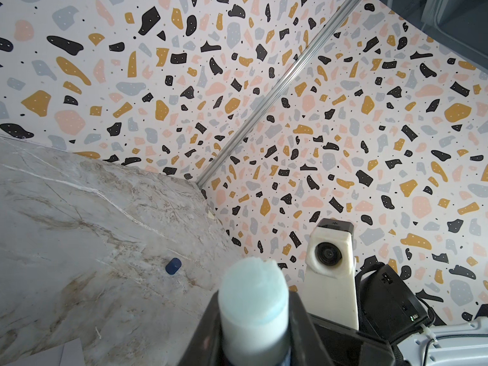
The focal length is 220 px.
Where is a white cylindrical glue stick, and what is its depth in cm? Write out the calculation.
Location: (253, 293)
Edge pixels: (220, 312), (288, 310)
Apparent size = √((288 - 220)² + (312 - 310)²) = 68 px
Real size ≈ 2.1 cm
Distance from the camera = focal length · real size / apparent size = 220 · 2.1 / 68 = 6.8 cm
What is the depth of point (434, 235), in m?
0.635
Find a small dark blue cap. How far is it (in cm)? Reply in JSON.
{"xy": [174, 265], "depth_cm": 47.3}
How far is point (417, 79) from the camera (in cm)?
70.1
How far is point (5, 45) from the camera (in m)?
0.364
